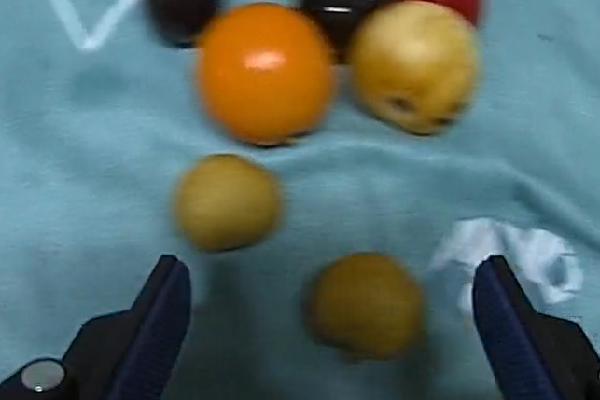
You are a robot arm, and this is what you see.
To stop the yellow-brown round fruit seen at (x=414, y=58) from being pushed sideways into the yellow fruit seen at (x=228, y=200), which side of the yellow-brown round fruit seen at (x=414, y=58) should a stopper go on, right or left, as the camera sees it? -> left
If the image is turned a quarter turn clockwise, does the yellow-brown round fruit seen at (x=414, y=58) end up lower or higher than the orange fruit seen at (x=264, y=66)? -> lower
If the image is read out row by row starting from the top, is the orange fruit seen at (x=264, y=66) reached before the yellow fruit seen at (x=228, y=200)? -> yes
